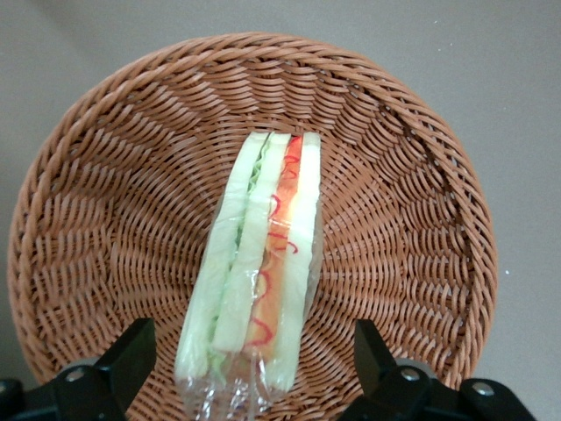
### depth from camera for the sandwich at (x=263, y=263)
154 millimetres

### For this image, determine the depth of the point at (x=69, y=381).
100 millimetres

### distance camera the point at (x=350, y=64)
189 millimetres

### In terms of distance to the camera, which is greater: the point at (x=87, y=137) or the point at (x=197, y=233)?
the point at (x=197, y=233)

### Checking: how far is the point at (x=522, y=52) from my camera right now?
242 millimetres

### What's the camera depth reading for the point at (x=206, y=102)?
214 millimetres

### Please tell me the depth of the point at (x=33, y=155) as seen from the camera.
242 millimetres

